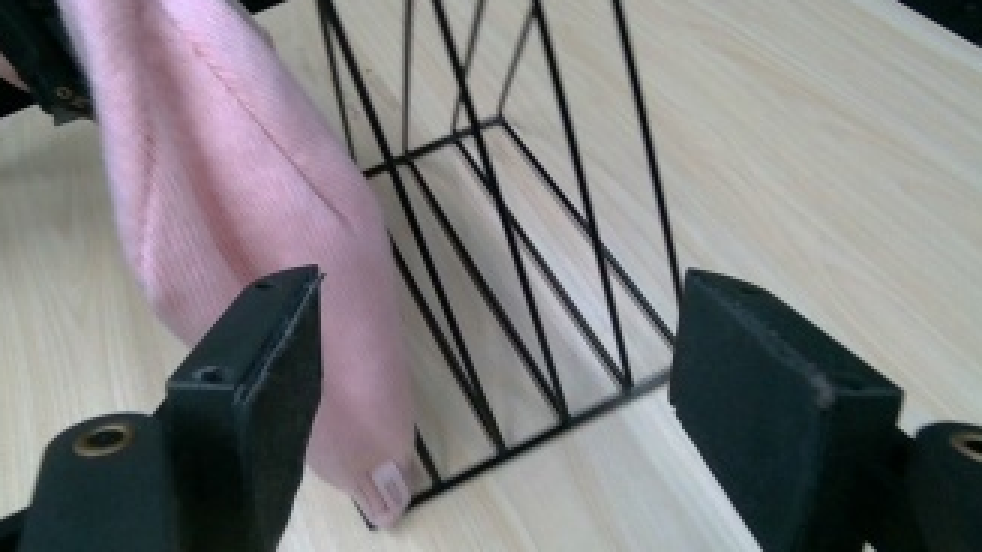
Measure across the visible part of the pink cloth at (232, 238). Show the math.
Physical span ≈ 6.5 cm
Opposite edges: (144, 291), (353, 166)
Span in pixels = √((353 - 144)² + (291 - 166)²) = 244 px
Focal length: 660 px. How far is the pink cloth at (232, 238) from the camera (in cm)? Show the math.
Depth = focal length × physical span / span in pixels = 660 × 6.5 / 244 = 17.6 cm
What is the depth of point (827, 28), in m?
0.411
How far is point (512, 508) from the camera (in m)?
0.272
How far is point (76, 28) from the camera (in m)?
0.164
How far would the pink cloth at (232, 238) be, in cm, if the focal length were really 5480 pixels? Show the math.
Depth = focal length × physical span / span in pixels = 5480 × 6.5 / 244 = 146.0 cm
